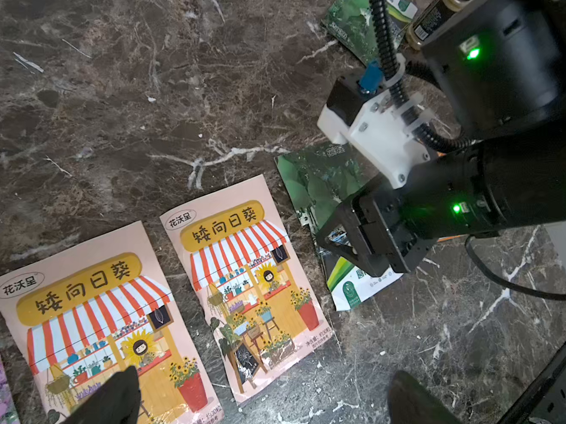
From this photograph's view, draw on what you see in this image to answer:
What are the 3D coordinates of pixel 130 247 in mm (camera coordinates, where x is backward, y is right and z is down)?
(-233, -131, 29)

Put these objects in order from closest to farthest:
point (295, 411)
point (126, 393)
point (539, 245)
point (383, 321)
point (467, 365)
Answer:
1. point (126, 393)
2. point (295, 411)
3. point (383, 321)
4. point (467, 365)
5. point (539, 245)

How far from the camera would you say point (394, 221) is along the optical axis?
222 mm

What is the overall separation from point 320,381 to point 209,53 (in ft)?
1.140

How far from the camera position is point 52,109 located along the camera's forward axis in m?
0.238

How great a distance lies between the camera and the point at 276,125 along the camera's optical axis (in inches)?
13.21

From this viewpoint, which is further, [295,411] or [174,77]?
[174,77]

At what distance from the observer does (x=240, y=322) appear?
252 millimetres

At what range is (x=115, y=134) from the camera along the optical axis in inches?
10.05

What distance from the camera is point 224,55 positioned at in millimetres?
330

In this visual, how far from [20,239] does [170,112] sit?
166 mm

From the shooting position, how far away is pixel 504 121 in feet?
0.506

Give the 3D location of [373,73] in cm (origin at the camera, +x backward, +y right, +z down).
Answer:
(-22.1, 6.5, -9.5)

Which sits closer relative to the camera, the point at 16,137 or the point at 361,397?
the point at 16,137

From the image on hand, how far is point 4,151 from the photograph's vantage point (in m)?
0.214

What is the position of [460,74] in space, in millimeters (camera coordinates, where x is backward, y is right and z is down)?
(-154, 87, -64)

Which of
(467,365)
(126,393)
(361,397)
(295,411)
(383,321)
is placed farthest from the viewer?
(467,365)

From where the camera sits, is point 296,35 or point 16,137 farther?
point 296,35

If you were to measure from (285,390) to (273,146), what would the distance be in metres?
0.235

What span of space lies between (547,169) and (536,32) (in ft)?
0.207

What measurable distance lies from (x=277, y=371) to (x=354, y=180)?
8.68 inches

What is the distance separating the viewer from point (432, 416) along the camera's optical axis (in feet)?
0.241
